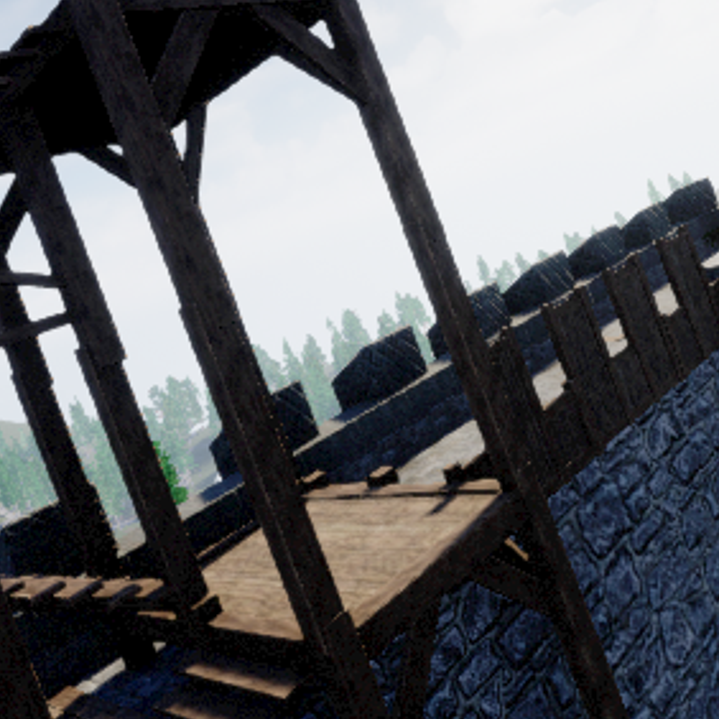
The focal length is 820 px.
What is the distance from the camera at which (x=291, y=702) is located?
7.08 meters

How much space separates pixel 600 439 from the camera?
12091 millimetres

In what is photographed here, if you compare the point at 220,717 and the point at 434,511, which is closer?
the point at 220,717

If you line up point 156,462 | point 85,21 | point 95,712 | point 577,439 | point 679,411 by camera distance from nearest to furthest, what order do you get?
1. point 85,21
2. point 156,462
3. point 95,712
4. point 577,439
5. point 679,411

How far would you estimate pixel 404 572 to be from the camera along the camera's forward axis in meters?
7.86

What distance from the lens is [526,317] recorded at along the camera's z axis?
17.9m

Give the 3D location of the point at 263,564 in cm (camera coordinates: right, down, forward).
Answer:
(-115, 231, 959)

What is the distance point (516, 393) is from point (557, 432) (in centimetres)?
94

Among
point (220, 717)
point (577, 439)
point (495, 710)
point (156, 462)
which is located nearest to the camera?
point (220, 717)

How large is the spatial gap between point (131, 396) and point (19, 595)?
209cm

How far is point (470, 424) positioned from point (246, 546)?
598 centimetres

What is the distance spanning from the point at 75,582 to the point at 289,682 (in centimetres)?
243

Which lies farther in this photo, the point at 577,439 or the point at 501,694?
the point at 577,439

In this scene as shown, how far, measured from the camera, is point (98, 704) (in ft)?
29.6

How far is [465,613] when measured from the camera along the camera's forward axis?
9.76 m

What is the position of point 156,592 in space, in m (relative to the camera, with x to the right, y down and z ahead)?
(-2.06, 2.28, 8.22)

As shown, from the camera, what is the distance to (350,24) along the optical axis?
8240 mm

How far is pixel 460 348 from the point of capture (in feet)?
28.5

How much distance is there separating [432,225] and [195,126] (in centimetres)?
395

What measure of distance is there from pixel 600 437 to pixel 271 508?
6.81 metres

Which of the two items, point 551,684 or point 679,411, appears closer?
point 551,684

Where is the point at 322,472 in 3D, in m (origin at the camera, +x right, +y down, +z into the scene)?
(-0.59, 1.58, 11.98)

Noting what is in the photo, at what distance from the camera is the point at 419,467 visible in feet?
45.0
